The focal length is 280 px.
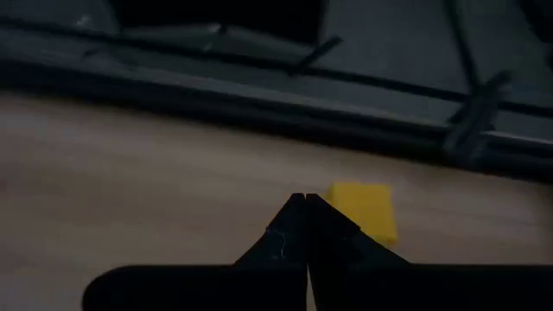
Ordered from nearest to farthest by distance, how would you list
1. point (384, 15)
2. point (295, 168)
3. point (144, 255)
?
point (144, 255), point (295, 168), point (384, 15)

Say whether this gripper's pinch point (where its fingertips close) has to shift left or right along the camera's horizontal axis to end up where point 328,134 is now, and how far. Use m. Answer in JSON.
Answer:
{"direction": "right", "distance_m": 0.023}

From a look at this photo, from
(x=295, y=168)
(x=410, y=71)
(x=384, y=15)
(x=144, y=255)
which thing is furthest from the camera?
(x=384, y=15)

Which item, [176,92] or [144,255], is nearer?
[144,255]

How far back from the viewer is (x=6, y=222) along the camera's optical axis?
150mm

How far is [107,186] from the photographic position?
0.544 feet

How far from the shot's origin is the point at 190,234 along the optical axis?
6.08 inches

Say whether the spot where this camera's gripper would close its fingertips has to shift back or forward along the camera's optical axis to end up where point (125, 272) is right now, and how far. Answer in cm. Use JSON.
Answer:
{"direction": "back", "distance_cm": 7.5}

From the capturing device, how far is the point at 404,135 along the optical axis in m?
0.19

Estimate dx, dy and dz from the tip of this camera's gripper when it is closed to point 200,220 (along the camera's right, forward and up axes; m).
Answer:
(-0.055, 0.050, -0.018)

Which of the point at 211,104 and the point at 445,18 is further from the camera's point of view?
the point at 445,18

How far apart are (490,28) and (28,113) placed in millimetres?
2418

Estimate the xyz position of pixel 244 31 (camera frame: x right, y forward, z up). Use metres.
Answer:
(-0.180, 1.476, 0.662)

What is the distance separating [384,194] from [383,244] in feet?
0.09

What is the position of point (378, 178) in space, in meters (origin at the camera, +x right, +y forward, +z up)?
(0.065, 0.183, -0.014)

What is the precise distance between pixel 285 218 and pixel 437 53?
1.93 m

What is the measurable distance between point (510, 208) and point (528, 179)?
2.9 cm

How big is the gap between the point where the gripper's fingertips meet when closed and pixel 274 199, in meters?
0.06

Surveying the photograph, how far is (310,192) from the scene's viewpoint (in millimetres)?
174

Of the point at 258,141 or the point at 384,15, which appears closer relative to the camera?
the point at 258,141

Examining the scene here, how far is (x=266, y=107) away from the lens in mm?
188

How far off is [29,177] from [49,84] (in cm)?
6.7

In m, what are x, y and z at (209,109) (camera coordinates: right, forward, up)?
(-0.047, 0.187, 0.032)

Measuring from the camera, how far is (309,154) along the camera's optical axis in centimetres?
18.9

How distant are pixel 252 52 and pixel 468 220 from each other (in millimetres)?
1455

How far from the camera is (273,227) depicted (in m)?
0.07

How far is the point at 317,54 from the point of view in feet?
5.08
